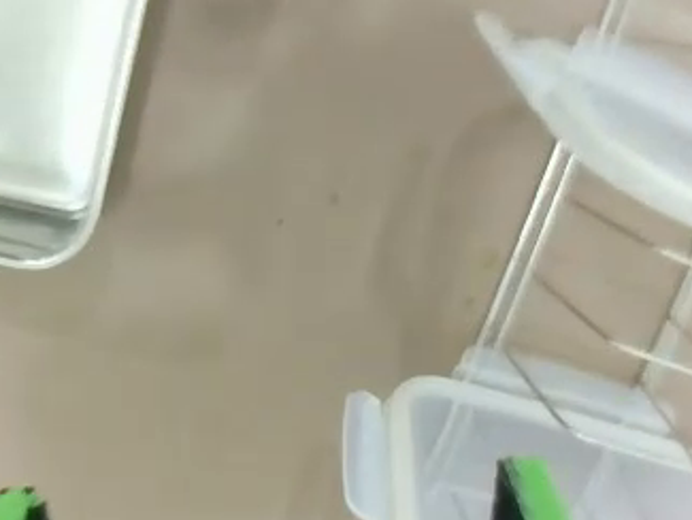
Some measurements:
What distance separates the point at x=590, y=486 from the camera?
approximately 34.1 cm

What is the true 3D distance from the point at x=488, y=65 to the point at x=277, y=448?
approximately 21.2 cm

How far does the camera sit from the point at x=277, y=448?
approximately 38.2 cm

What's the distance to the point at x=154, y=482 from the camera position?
approximately 38.4 cm

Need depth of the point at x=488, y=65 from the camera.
approximately 33.4 cm

